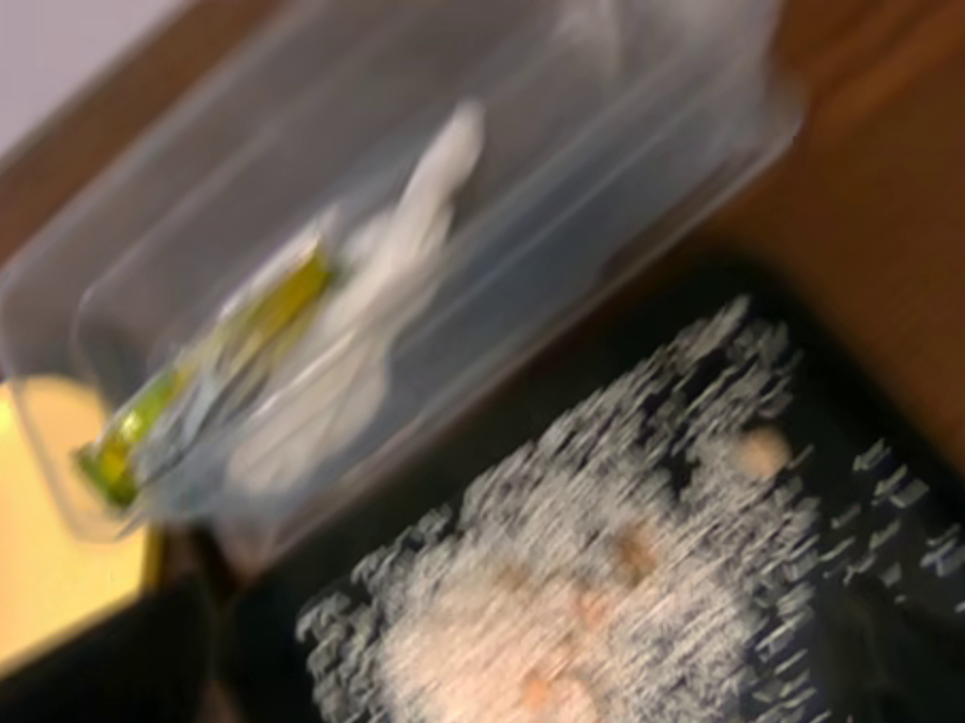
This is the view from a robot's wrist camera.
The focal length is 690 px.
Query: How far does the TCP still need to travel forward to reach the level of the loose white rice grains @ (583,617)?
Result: About 14.0 cm along the axis.
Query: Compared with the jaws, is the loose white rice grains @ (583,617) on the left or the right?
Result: right
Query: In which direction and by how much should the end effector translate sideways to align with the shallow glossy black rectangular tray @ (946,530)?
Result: Close to 15.6 cm to the right.
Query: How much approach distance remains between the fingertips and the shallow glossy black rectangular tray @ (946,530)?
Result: The shallow glossy black rectangular tray @ (946,530) is 13.2 cm ahead.
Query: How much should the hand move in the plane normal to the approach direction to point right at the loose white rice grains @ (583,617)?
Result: To center the loose white rice grains @ (583,617) on the tool axis, the gripper moves 2.7 cm to the right and 13.1 cm down.
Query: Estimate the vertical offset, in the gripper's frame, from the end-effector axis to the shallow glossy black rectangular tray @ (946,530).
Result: The TCP, moving up or down in the gripper's own frame to center on the shallow glossy black rectangular tray @ (946,530), needs to go 8.1 cm down.
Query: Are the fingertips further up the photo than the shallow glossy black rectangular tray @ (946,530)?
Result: No.
